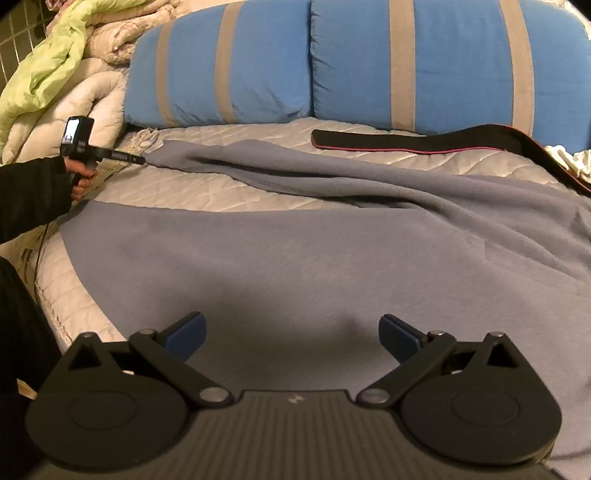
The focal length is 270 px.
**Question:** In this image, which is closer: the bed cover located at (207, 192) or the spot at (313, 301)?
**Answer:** spot at (313, 301)

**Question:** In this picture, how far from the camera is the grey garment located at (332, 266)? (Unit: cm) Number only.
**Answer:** 22.2

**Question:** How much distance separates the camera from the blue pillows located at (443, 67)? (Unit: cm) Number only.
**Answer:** 32.6

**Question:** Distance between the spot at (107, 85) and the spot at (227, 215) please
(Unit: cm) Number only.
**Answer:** 71.2

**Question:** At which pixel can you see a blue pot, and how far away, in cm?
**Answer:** No blue pot in this image

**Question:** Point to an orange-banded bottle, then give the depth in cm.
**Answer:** Orange-banded bottle not visible

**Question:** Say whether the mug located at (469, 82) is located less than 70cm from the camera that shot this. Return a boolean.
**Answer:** Not in view

